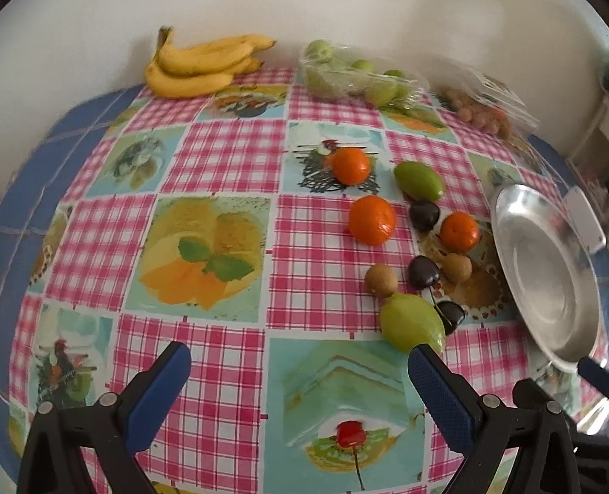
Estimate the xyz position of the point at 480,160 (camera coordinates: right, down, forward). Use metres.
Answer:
(0.255, -0.132, 0.306)

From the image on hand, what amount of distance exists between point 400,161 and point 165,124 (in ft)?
1.025

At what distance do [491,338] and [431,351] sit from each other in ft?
0.499

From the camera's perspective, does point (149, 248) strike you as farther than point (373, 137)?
No

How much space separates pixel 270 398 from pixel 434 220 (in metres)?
0.199

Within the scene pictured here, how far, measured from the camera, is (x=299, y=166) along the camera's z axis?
0.264 metres

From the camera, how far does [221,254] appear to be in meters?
0.208

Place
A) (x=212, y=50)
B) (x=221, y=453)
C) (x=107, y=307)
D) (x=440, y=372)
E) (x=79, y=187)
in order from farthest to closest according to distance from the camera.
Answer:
(x=212, y=50)
(x=79, y=187)
(x=107, y=307)
(x=221, y=453)
(x=440, y=372)

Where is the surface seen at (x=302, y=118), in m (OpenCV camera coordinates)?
(-0.002, -0.165, 0.308)

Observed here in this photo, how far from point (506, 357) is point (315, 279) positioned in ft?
0.639

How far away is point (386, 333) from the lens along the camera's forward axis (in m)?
0.163

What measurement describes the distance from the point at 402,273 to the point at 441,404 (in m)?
0.147

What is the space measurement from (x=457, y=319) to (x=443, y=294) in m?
0.034

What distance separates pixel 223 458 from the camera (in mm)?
127

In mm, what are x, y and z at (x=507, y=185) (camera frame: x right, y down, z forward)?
(241, -79, 238)

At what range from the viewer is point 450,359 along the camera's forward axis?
172mm

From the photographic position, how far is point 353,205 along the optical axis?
0.675ft

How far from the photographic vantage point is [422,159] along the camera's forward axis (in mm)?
287

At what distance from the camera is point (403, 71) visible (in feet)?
1.162

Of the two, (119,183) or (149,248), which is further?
(119,183)

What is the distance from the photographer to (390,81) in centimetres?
29.2

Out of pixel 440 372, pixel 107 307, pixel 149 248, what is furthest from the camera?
pixel 149 248

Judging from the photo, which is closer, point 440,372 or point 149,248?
point 440,372
